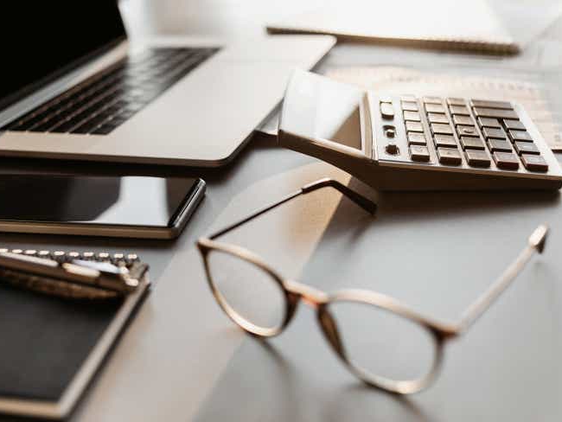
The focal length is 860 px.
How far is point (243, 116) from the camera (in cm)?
60.2
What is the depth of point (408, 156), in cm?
50.5
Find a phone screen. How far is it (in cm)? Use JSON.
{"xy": [73, 199], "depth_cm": 51.4}
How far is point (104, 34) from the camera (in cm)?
82.2
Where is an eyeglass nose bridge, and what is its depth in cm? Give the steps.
Location: (306, 294)
Endpoints: (284, 284), (326, 303)
Apparent size = √((326 − 284)² + (303 − 284)²) = 46 px
Physical size ≈ 2.1 cm
Distance from the camera = focal length × physical size ÷ apparent size = 860 × 2.1 ÷ 46 = 39.3 cm
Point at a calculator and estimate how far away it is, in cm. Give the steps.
Location: (416, 137)
Endpoints: (281, 114), (558, 163)
Apparent size = √((558 − 281)² + (163 − 114)²) = 281 px
Physical size ≈ 17.0 cm
Distance from the camera = focal length × physical size ÷ apparent size = 860 × 17.0 ÷ 281 = 52.0 cm
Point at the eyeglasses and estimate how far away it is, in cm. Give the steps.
Location: (345, 314)
Endpoints: (207, 275), (464, 332)
Apparent size = √((464 − 207)² + (332 − 275)²) = 263 px
Physical size ≈ 12.4 cm
Distance from the camera = focal length × physical size ÷ apparent size = 860 × 12.4 ÷ 263 = 40.5 cm
